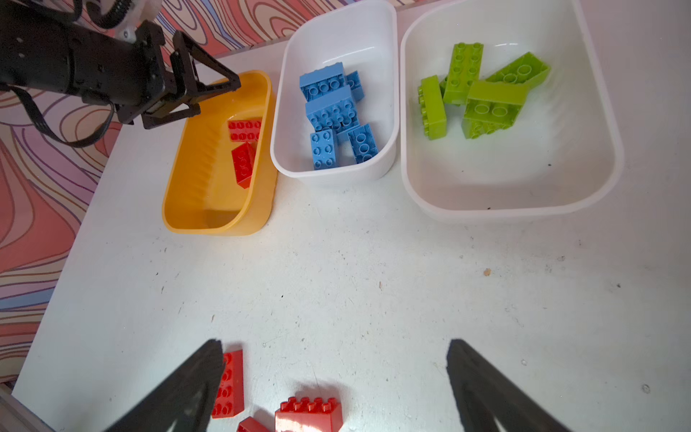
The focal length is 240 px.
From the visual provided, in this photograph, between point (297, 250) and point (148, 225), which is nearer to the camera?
point (297, 250)

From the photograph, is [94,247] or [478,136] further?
[94,247]

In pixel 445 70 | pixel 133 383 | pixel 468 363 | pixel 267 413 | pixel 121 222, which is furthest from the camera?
pixel 121 222

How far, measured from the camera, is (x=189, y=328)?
14.11 inches

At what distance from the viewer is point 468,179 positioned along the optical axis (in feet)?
0.910

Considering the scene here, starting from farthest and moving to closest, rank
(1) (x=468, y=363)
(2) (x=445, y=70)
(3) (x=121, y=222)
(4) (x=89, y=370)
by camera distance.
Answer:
1. (3) (x=121, y=222)
2. (4) (x=89, y=370)
3. (2) (x=445, y=70)
4. (1) (x=468, y=363)

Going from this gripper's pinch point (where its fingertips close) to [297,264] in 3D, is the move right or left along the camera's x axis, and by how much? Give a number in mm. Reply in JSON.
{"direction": "left", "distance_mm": 45}

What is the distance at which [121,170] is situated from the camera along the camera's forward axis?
55.6 cm

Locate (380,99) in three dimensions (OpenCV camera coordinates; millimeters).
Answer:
(70, -157, 353)

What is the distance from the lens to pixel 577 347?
0.683 feet

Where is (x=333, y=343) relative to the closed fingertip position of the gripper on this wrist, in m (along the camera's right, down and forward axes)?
(0.003, 0.090, 0.186)

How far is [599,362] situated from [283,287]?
0.314 m

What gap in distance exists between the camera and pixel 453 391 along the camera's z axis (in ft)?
0.309

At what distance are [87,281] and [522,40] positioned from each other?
0.803m

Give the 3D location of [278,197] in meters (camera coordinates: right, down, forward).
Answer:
(-0.082, -0.024, 0.371)

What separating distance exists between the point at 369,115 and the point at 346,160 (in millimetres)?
72

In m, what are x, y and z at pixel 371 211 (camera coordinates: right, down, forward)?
(0.050, -0.003, 0.311)

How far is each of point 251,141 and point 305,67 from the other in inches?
5.69

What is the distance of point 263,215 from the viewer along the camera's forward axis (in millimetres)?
344

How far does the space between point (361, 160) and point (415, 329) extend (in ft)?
0.650

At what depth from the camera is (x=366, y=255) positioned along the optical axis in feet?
0.973

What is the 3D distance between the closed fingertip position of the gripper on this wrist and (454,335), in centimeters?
20.2

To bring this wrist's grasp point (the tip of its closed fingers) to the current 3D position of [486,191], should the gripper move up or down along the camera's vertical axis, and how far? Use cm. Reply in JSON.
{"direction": "up", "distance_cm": 7.4}

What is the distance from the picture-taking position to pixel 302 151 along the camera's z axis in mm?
365

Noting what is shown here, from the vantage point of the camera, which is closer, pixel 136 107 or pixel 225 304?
pixel 136 107

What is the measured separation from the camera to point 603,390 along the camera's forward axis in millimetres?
196

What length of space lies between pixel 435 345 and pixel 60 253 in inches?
31.90
